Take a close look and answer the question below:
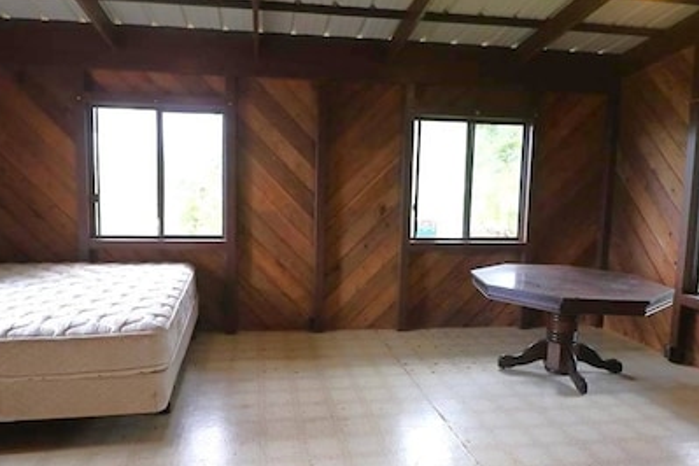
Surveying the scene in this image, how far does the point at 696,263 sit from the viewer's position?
3.99m

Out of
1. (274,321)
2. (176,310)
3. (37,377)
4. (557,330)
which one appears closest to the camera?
(37,377)

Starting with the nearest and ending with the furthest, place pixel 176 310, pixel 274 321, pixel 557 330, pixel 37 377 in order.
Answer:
pixel 37 377 < pixel 176 310 < pixel 557 330 < pixel 274 321

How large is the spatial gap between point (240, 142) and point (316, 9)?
1279mm

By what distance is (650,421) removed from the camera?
301 cm

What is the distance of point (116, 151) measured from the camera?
4.38 m

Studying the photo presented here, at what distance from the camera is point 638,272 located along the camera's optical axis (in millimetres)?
4623

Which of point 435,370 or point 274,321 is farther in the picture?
point 274,321

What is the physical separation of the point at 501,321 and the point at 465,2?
285cm

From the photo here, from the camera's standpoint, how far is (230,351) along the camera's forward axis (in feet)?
13.4

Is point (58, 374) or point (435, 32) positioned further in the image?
point (435, 32)

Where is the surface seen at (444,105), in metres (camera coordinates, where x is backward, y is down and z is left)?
(-4.70, -1.13, -0.83)

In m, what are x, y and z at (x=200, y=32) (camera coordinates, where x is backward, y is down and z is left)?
(-4.22, -1.62, 1.21)

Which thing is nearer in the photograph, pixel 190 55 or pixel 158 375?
pixel 158 375

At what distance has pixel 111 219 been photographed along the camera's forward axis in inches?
174

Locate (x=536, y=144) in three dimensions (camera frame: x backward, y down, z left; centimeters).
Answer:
(-486, -81, -171)

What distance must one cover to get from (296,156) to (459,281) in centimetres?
188

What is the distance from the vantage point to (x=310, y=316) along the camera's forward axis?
470cm

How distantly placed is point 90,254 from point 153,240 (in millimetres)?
527

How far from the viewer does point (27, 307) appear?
283 cm

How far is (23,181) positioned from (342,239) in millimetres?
2693

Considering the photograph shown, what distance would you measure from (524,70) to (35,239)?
4417 mm

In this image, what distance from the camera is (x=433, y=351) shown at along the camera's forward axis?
13.8ft
